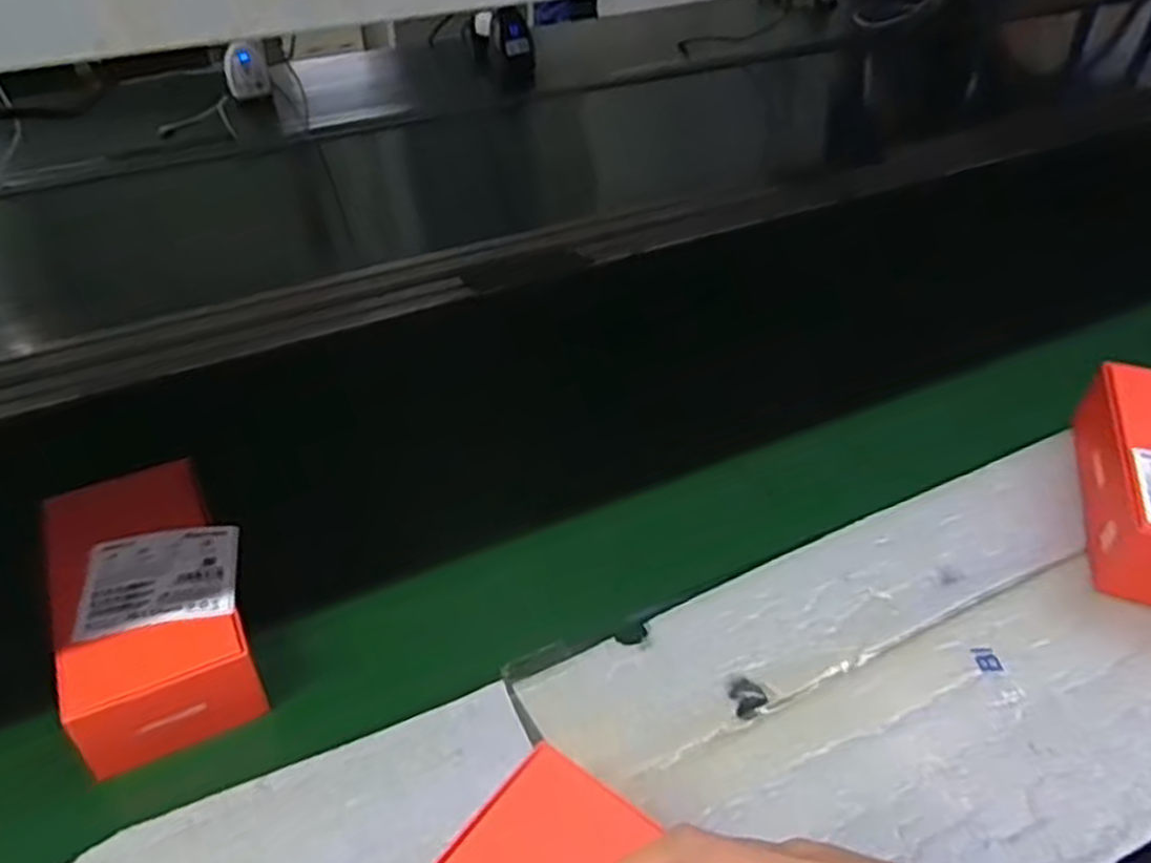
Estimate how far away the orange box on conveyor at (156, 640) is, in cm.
48.6
